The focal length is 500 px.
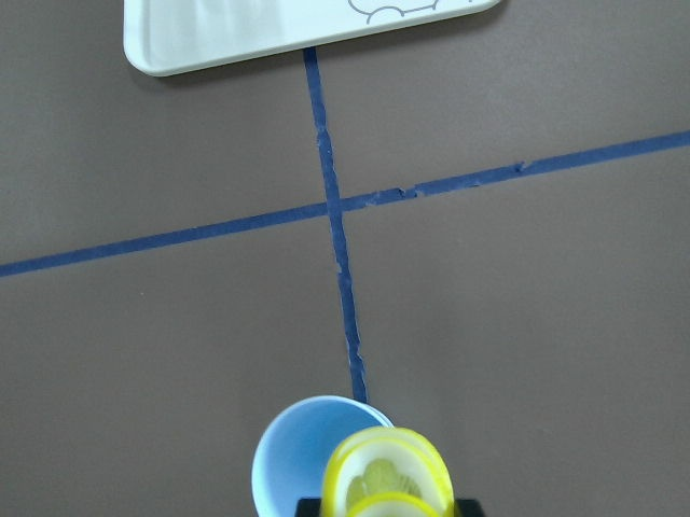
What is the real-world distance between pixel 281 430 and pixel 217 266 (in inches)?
5.38

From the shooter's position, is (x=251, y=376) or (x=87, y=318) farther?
(x=87, y=318)

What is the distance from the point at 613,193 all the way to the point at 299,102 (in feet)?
0.753

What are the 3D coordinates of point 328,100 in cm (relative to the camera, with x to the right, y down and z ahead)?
(-1.4, -11.7, 37.4)

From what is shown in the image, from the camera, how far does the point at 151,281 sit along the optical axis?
1.211 ft

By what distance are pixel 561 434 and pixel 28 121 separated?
0.471m

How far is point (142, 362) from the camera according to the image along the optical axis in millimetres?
358

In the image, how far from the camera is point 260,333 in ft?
1.138

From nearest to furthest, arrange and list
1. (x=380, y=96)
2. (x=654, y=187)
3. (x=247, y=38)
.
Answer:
(x=654, y=187) < (x=380, y=96) < (x=247, y=38)

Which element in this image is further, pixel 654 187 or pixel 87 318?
pixel 87 318

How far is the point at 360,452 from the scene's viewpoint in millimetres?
158

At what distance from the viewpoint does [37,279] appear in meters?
0.386

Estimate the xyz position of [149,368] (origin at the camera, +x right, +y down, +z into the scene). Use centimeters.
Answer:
(-14.1, 8.0, 35.6)

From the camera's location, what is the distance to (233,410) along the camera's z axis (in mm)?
339

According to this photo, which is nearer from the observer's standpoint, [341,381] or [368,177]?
[341,381]

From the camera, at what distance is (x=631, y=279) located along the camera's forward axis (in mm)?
312

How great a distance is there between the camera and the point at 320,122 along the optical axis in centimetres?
37.1

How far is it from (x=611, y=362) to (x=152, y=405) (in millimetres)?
304

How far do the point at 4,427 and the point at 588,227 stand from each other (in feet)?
1.429

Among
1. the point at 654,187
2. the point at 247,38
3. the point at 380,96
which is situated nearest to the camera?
the point at 654,187

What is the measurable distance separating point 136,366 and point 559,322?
290mm

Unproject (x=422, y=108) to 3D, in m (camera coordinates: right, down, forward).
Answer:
(0.055, -0.107, 0.360)

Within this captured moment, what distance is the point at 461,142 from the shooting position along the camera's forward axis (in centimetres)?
34.9
